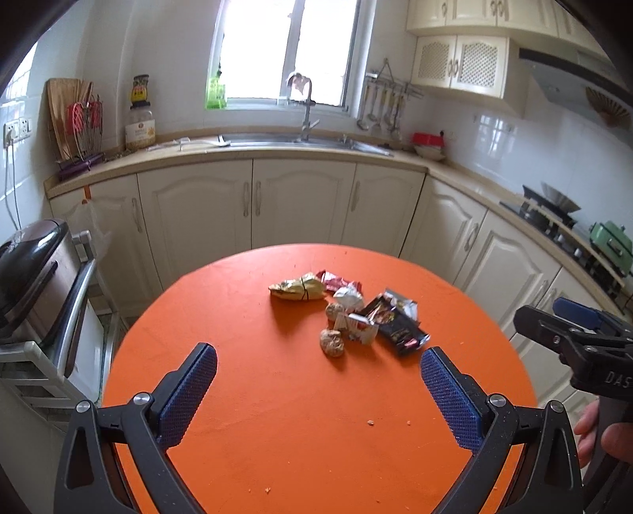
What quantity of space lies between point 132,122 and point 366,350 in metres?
1.183

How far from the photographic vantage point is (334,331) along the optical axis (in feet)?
1.037

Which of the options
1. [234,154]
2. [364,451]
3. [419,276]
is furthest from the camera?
[234,154]

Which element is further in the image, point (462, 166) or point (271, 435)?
point (462, 166)

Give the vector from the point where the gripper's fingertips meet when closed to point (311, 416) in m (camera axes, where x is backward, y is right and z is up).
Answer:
(-0.104, -0.004, -0.118)

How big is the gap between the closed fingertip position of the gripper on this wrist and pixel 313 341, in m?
0.192

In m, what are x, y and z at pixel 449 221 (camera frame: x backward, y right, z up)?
(-1.027, 0.607, 0.223)

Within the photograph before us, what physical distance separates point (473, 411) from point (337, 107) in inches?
62.16

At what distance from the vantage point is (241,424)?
214 millimetres

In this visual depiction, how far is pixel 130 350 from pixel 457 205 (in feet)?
3.881

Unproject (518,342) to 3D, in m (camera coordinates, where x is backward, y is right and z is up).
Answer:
(-0.760, 0.830, -0.298)

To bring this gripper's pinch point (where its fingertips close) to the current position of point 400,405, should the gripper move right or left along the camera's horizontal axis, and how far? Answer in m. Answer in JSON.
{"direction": "right", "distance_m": 0.099}

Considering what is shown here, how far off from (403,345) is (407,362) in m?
0.023

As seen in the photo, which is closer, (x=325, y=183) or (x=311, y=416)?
(x=311, y=416)

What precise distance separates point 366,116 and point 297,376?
1.480m

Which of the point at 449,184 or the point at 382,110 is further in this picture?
the point at 382,110

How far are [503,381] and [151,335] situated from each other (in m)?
0.508

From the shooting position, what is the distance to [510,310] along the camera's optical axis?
78.9 cm

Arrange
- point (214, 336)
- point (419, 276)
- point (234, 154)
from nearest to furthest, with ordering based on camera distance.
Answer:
point (214, 336) → point (419, 276) → point (234, 154)

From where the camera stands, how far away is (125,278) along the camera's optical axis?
0.770m

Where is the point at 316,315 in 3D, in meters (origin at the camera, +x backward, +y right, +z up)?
(-0.351, 0.001, -0.063)

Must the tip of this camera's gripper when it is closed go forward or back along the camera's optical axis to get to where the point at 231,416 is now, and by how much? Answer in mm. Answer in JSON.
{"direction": "forward", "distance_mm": 89}

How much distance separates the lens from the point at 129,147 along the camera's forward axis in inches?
29.80

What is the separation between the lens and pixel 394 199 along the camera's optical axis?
1103 mm

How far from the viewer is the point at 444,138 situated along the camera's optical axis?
1.381 metres

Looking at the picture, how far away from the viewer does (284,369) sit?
0.905 ft

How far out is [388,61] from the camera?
1082 mm
